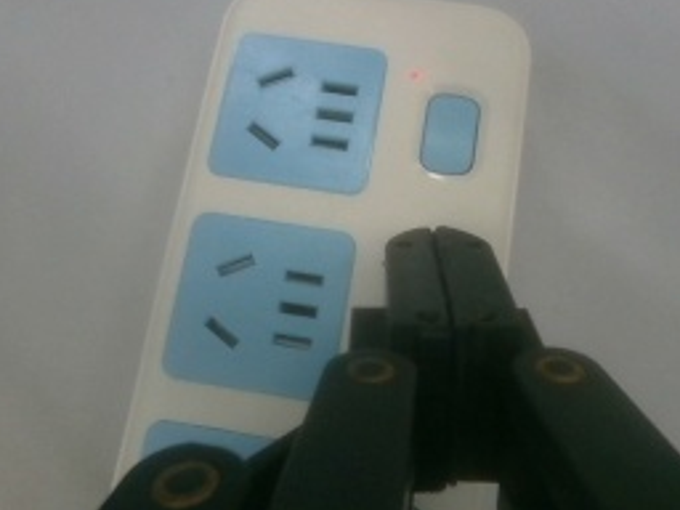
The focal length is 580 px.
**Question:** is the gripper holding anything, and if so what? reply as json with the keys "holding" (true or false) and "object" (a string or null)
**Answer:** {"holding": false, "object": null}

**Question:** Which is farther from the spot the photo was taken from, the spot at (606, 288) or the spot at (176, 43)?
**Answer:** Probably the spot at (176, 43).

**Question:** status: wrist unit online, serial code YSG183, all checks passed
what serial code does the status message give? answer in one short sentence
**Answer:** the serial code is YSG183.

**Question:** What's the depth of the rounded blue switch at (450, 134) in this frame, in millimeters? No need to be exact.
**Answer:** Estimated at 124 mm.

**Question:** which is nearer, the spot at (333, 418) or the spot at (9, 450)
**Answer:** The spot at (333, 418) is closer.

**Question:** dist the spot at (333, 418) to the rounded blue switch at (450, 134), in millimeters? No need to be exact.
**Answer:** It's about 78 mm.

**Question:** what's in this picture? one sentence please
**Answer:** a dark robot gripper is over a white power strip with light blue socket panels, lying on a plain grey surface.

